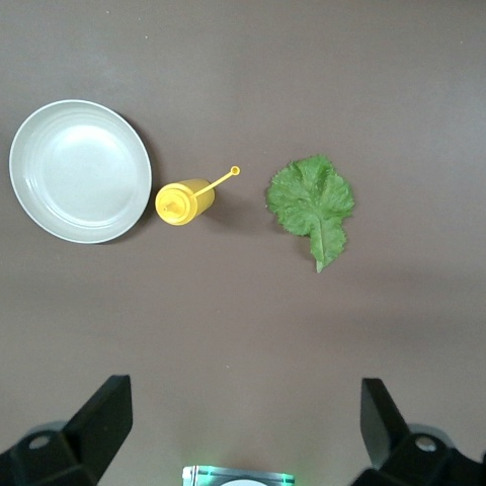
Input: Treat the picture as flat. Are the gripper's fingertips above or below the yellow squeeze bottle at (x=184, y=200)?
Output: below
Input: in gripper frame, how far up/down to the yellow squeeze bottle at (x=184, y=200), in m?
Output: 0.076 m up
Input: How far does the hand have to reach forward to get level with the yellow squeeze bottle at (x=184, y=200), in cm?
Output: roughly 27.8 cm
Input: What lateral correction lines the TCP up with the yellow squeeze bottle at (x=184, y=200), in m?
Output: 0.087 m left
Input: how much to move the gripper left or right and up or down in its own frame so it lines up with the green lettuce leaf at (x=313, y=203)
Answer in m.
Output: 0.069 m right and 0.072 m up
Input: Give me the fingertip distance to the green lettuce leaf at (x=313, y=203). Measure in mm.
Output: roughly 429 mm
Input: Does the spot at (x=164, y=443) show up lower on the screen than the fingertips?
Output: yes
